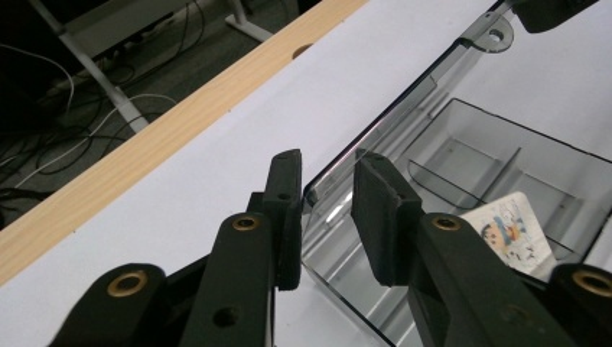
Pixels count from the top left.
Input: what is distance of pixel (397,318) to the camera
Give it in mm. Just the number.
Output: 212
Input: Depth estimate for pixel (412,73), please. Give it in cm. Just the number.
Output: 34.5
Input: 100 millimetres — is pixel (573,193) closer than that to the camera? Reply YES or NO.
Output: NO
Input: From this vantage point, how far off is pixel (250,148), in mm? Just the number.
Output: 325
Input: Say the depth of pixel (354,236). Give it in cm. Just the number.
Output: 25.1
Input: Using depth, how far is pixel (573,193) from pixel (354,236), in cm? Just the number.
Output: 17.2
